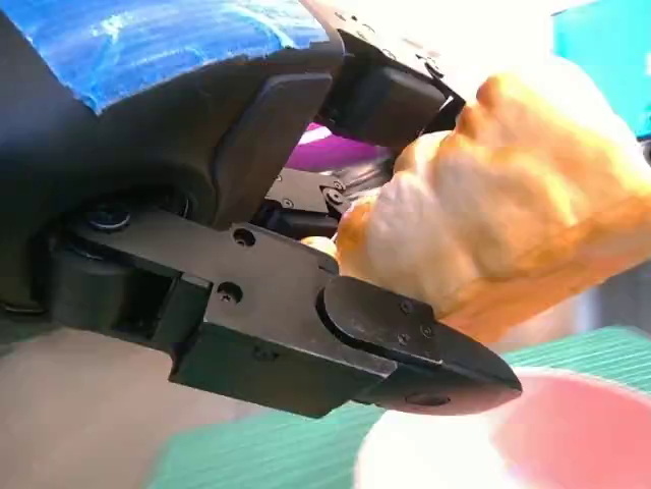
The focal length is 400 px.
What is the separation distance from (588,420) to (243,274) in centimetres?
30.8

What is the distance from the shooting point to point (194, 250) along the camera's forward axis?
0.064 metres

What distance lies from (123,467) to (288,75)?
48.6cm

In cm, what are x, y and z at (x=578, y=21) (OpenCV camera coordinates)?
(58.4, -51.6, 90.7)

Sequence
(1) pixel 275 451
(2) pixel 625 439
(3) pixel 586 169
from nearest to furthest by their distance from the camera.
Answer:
(3) pixel 586 169 < (2) pixel 625 439 < (1) pixel 275 451

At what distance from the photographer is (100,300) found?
0.199 feet

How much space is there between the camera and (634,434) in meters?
0.250

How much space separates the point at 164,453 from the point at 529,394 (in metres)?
0.369

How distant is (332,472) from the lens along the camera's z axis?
365 mm

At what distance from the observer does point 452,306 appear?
0.309 ft

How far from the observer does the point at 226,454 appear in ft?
1.347

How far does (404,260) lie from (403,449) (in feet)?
0.748

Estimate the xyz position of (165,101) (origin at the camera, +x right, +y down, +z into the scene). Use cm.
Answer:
(-2.1, -2.0, 5.3)

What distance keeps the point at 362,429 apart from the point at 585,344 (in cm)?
29.5

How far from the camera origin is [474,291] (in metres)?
0.093

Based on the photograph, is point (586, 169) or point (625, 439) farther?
point (625, 439)

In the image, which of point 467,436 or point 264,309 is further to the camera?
point 467,436

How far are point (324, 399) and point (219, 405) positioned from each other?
0.470 meters

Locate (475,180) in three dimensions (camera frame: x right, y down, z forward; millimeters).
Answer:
(35, -15, 92)

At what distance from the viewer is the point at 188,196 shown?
0.067 meters

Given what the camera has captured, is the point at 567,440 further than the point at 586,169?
Yes

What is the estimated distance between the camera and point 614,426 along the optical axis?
26.0 cm

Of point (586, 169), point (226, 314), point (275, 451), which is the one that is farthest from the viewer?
point (275, 451)
